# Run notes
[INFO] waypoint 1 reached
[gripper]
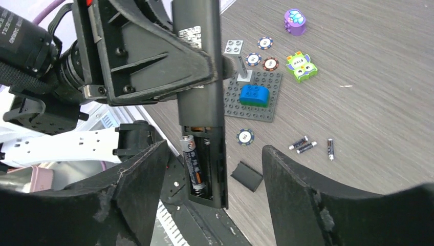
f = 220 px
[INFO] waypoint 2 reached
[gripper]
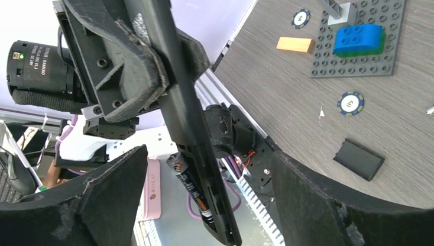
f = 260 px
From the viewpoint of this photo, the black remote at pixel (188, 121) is 12.1 cm away.
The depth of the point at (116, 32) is 13.5 cm.
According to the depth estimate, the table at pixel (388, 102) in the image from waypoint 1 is 43.6 cm from the camera.
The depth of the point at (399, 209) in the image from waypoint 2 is 6.3 cm.
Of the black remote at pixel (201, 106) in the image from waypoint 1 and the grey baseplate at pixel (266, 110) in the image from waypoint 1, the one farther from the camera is the grey baseplate.
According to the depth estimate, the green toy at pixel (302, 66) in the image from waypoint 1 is 50.6 cm from the camera.
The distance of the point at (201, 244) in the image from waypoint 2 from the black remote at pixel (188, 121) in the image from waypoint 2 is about 56.2 cm.
